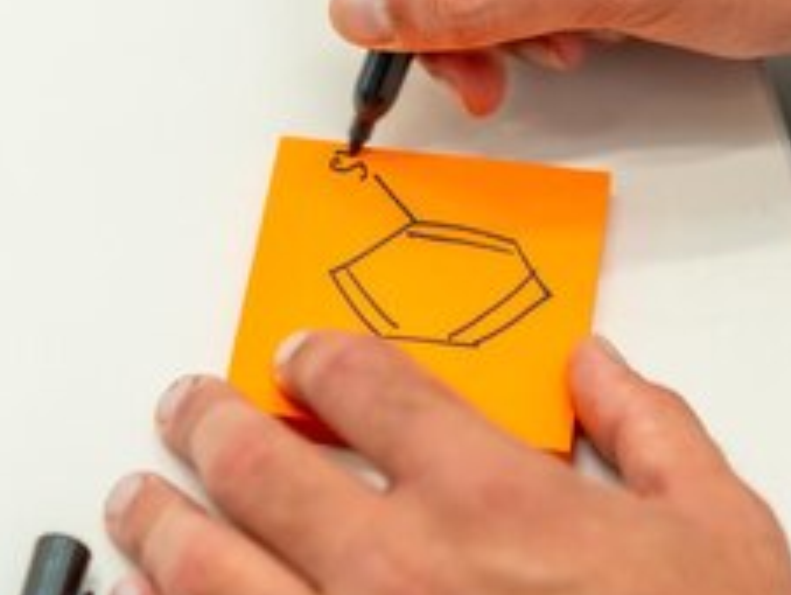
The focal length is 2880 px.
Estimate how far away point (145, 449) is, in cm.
63.1
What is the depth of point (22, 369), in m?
0.64
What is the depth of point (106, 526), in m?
0.62
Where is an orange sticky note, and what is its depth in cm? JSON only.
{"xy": [432, 274], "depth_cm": 65.2}
